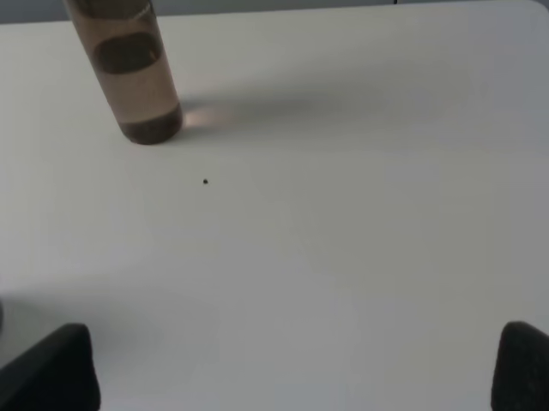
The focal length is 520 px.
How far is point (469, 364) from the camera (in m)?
0.37
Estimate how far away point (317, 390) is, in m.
0.36
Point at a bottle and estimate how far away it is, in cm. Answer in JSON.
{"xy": [118, 33], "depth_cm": 41.5}
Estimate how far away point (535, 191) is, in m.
0.47
